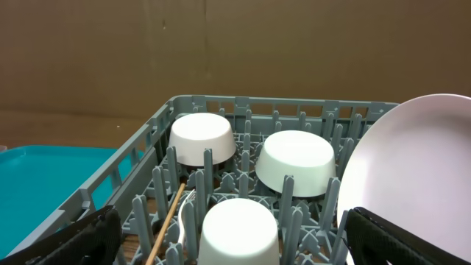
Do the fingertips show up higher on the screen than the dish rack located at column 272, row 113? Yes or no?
No.
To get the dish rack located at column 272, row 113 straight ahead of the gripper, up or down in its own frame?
Down.
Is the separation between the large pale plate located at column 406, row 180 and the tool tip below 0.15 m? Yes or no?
No.
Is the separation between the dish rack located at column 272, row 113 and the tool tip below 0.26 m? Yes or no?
No.
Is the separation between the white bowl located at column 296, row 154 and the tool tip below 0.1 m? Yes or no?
No.
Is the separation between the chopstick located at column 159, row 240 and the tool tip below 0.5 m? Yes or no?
Yes.
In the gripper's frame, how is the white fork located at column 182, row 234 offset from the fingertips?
0.056 m to the left, 0.137 m down, 0.115 m forward.
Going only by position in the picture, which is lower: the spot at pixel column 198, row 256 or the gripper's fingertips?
The spot at pixel column 198, row 256.
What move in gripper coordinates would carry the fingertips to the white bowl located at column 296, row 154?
0.083 m to the right, 0.089 m down, 0.205 m forward.
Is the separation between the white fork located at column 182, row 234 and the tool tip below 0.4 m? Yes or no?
Yes.
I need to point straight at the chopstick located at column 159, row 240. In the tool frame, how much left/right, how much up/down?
0.086 m to the left, 0.157 m down.
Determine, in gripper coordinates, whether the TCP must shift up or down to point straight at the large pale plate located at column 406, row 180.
Down.
